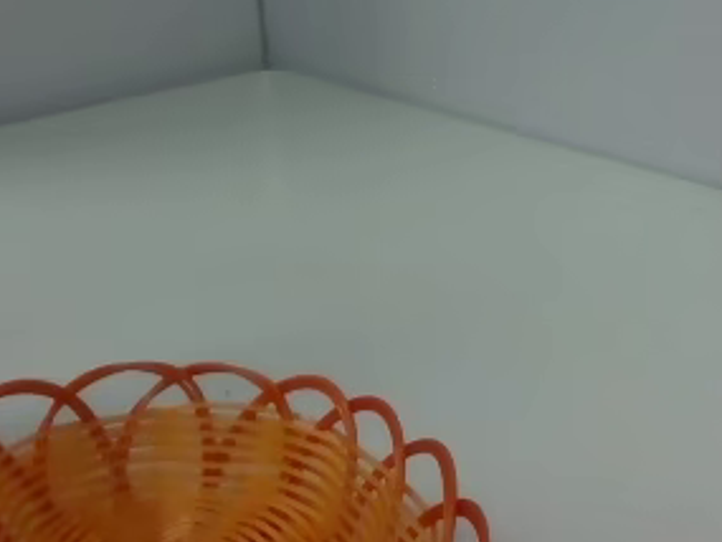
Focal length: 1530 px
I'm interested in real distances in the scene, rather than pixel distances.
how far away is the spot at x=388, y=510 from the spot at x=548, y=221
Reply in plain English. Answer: Just about 30.6 centimeters.
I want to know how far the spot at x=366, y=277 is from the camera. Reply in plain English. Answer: About 61.5 centimeters from the camera.
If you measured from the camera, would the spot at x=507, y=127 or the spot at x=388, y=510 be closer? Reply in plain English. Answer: Closer: the spot at x=388, y=510
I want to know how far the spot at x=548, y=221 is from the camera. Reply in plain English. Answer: Close to 66.6 centimeters.
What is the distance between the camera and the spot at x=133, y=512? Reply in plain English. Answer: The depth is 41.7 centimeters.
